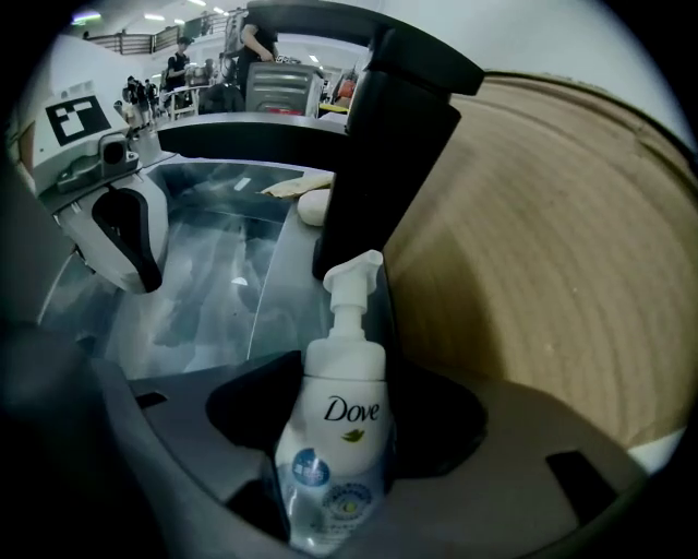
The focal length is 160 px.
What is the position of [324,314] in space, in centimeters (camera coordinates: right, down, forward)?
(-1.9, 3.3, 13.3)

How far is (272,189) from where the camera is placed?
0.587ft

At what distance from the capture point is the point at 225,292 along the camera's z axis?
0.793 feet

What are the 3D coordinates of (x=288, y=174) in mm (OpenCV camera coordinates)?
(-109, -189, 270)

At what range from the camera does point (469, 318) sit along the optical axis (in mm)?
74

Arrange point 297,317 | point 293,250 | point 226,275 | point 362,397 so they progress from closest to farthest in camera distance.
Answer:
point 362,397 → point 297,317 → point 293,250 → point 226,275

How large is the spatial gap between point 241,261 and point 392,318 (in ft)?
0.927

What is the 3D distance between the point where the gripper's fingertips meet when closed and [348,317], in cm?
3.0

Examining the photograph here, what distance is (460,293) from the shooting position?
0.269ft

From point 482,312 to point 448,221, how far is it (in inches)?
2.44

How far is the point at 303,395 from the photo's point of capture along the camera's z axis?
0.233 ft

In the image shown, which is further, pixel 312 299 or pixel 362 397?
pixel 312 299

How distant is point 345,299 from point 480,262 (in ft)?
0.257

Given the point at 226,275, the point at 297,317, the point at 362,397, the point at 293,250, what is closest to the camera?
the point at 362,397

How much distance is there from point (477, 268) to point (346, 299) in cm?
7.6

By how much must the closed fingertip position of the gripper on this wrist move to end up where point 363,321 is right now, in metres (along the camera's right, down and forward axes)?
(0.021, -0.013, 0.034)

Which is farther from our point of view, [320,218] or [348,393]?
[320,218]

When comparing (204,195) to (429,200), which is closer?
(429,200)

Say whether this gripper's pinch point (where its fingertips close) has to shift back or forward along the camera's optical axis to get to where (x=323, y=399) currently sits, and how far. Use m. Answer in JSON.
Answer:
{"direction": "back", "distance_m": 0.041}

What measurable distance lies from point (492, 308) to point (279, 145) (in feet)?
0.405

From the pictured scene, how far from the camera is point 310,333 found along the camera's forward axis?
122 mm

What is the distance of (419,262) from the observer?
0.123m

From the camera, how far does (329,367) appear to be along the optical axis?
0.247 feet

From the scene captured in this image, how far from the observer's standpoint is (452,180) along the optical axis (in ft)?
0.308

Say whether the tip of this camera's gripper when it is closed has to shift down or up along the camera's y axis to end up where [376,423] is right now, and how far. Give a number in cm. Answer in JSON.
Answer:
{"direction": "down", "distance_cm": 1.8}

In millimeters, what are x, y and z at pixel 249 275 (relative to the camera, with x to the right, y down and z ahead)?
(-176, 0, 270)

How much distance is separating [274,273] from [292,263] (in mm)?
20
